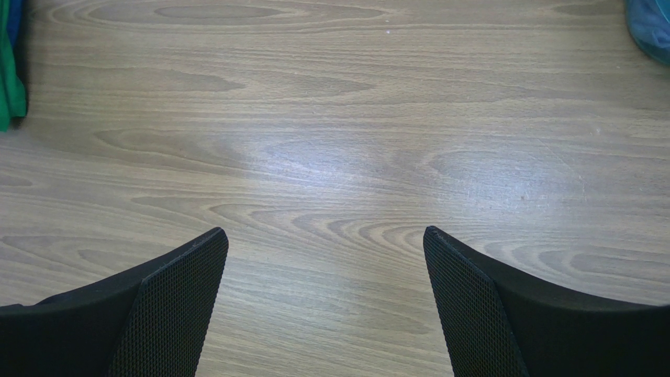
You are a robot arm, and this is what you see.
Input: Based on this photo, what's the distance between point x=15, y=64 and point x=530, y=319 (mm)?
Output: roughly 605 millimeters
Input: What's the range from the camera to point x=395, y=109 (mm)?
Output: roughly 314 millimeters
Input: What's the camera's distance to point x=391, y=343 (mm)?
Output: roughly 299 millimeters
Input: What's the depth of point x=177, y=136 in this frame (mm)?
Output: roughly 366 millimeters
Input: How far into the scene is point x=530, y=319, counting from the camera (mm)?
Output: roughly 68 millimeters
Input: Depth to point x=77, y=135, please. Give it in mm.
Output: roughly 399 millimeters
